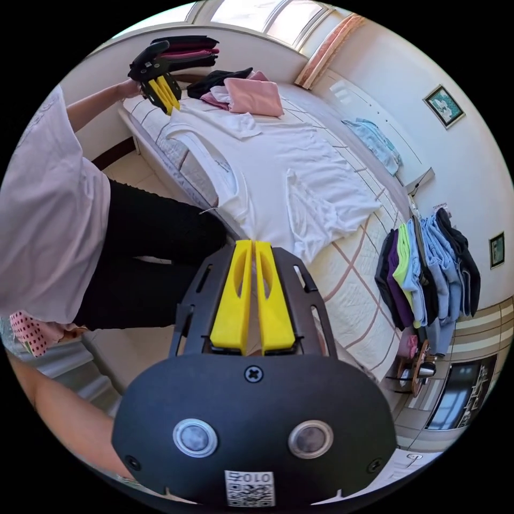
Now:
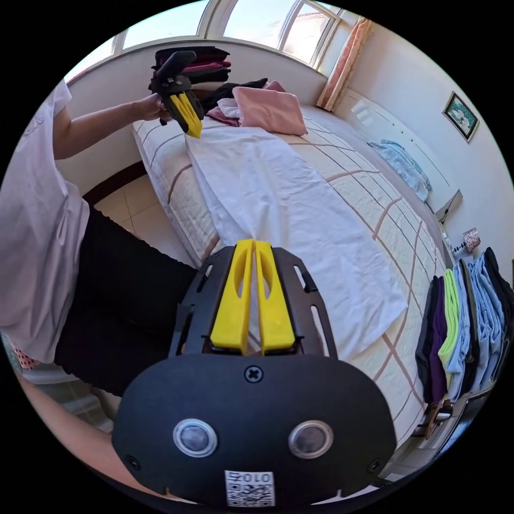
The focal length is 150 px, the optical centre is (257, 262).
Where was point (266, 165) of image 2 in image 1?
[254, 143]
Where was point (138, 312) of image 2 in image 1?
[167, 247]
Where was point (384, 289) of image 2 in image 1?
[338, 223]
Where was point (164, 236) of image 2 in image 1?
hidden
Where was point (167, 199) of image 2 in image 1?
[178, 167]
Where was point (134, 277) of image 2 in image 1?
[165, 220]
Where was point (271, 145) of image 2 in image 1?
[256, 127]
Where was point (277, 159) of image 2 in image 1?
[261, 138]
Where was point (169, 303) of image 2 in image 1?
[194, 235]
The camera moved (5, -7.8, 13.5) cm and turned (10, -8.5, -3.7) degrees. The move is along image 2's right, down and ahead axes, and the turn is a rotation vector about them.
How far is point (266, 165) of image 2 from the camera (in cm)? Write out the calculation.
Same point in image 1: (254, 143)
Lens distortion: too large to triangulate
Depth ≈ 28.3 cm
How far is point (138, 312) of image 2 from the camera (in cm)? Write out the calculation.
Same point in image 1: (167, 247)
Lens distortion: too large to triangulate
Depth ≈ 20.7 cm
